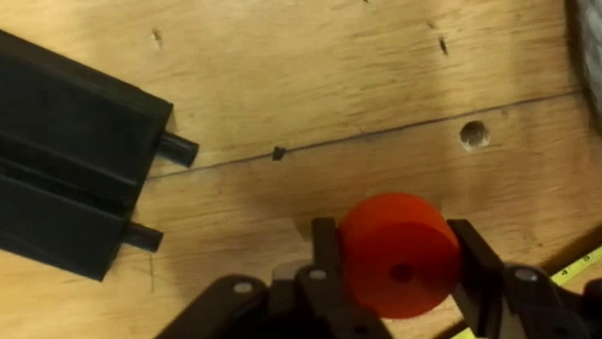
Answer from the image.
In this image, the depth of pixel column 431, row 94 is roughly 0.168 m.
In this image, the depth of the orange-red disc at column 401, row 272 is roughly 0.157 m.
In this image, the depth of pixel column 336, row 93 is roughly 0.165 m.
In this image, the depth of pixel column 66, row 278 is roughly 0.182 m.
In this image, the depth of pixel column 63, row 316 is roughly 0.187 m.
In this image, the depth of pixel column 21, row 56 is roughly 0.146 m.
